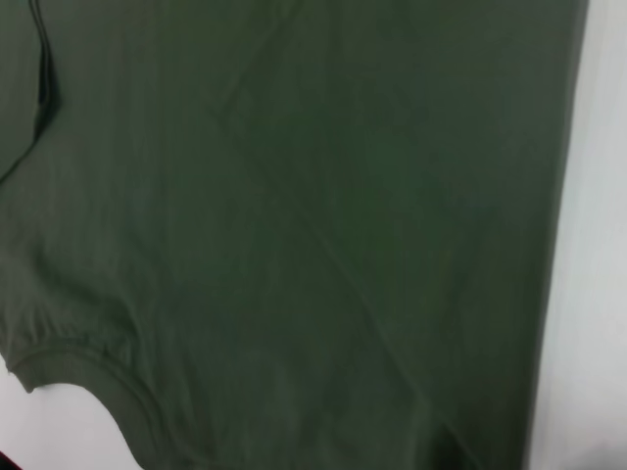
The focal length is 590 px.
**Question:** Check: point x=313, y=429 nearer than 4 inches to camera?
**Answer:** No

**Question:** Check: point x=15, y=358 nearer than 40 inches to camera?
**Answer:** Yes

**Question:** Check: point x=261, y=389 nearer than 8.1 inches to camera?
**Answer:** No

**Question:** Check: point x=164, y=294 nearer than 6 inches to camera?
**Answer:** No

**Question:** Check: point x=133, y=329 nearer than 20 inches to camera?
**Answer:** Yes

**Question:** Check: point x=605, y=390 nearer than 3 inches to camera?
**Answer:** No

